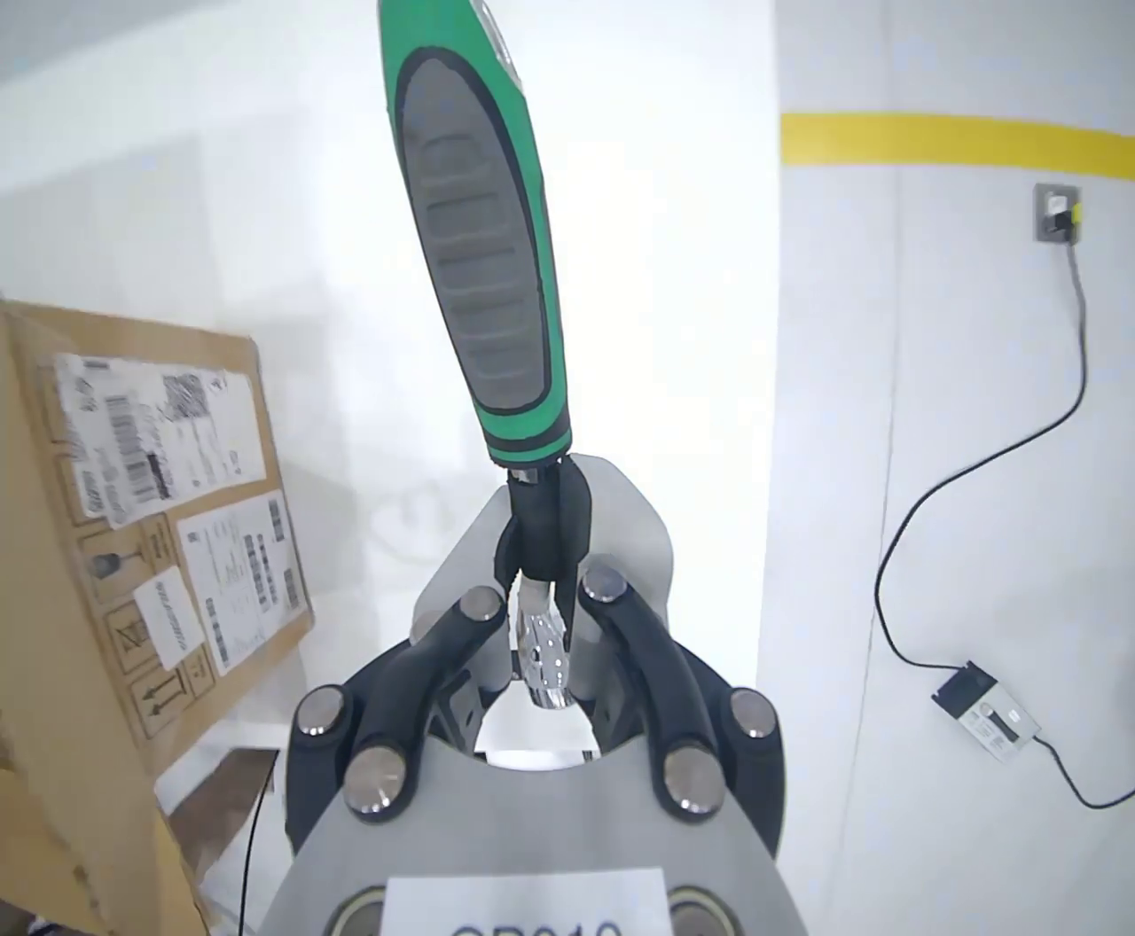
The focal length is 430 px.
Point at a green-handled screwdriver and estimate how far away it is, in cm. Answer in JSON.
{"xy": [455, 96], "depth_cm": 6.2}
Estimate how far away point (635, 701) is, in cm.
7.5
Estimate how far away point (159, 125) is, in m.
0.29
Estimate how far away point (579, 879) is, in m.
0.05
